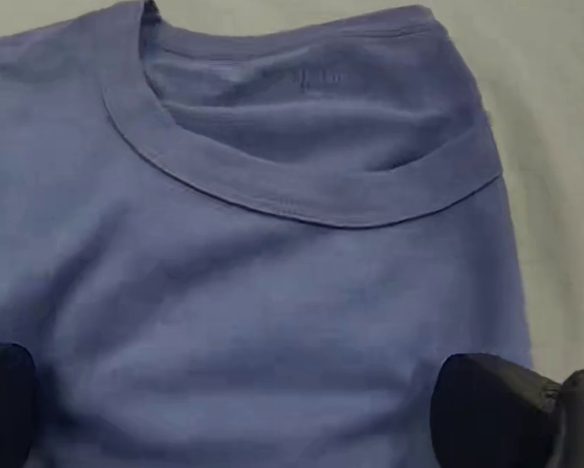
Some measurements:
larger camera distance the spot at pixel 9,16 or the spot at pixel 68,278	The spot at pixel 9,16
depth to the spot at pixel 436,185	0.115 m
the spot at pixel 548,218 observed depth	0.127 m
